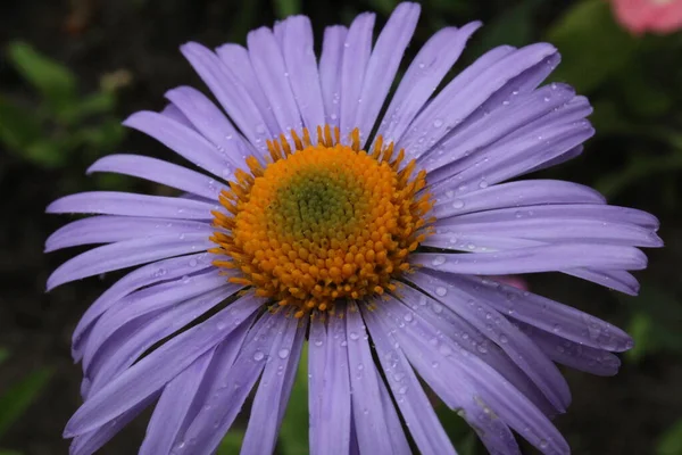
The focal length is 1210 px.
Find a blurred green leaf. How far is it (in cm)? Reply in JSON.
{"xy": [44, 75], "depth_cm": 17.6}
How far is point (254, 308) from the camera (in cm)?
10.2
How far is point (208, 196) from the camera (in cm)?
11.2
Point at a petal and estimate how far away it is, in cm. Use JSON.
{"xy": [535, 259], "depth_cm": 9.2}
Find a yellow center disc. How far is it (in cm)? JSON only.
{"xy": [323, 222], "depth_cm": 10.3}
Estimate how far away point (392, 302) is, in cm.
10.0
